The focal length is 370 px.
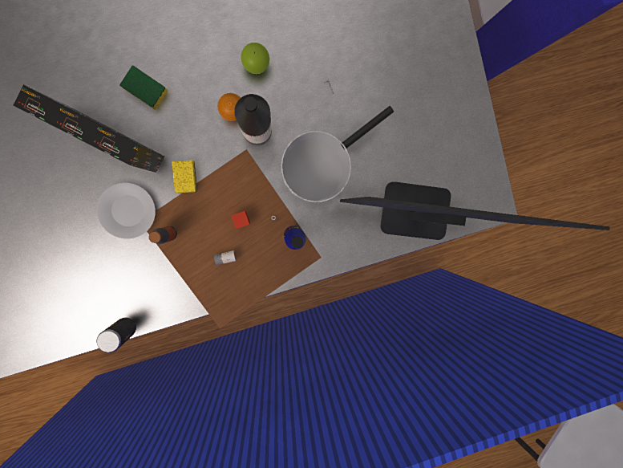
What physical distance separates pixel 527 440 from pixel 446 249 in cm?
126.9

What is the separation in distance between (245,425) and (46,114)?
971 mm

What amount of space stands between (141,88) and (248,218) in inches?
18.89

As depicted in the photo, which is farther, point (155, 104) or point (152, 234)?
point (155, 104)

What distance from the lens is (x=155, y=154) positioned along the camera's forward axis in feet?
3.461

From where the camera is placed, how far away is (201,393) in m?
1.376

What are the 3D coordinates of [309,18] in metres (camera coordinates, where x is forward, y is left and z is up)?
(1.139, 0.004, 0.655)

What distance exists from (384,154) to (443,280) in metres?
0.924

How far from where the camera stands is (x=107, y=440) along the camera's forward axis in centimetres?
123.4

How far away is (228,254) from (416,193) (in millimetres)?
627

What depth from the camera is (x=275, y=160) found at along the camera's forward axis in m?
1.161

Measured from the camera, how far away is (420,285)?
6.177ft

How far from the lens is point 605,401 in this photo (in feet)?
2.602

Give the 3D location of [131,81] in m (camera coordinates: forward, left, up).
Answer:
(1.076, 0.515, 0.438)

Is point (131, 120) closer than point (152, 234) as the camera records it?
No

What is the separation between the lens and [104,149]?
919 millimetres

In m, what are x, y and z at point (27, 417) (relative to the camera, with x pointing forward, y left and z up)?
(1.932, 1.465, -0.945)

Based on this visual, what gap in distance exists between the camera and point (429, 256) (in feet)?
6.785

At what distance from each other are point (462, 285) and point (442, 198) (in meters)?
0.667

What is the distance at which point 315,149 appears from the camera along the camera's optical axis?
3.827ft
